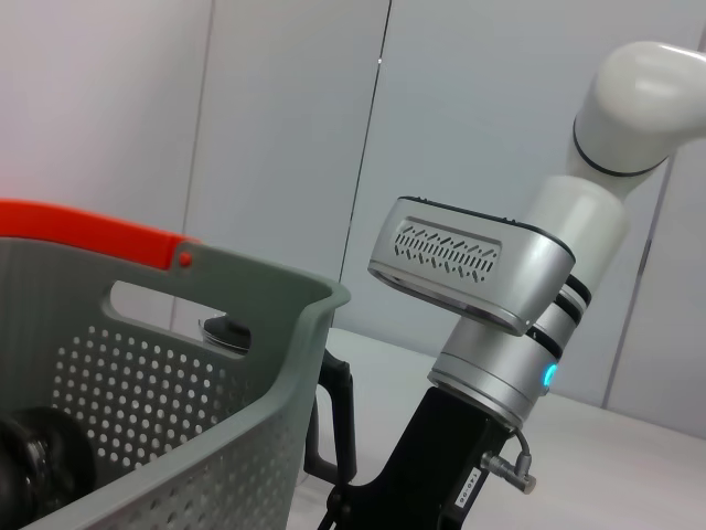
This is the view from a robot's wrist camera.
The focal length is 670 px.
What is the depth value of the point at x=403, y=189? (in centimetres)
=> Its depth is about 95.5 centimetres.
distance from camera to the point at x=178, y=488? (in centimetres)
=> 23.6 centimetres from the camera.
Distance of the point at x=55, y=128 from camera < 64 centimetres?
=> yes
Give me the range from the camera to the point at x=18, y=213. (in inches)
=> It's 17.2 inches away.
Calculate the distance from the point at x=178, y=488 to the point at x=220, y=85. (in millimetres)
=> Straight line: 857 millimetres.
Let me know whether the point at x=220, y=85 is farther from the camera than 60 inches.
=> no
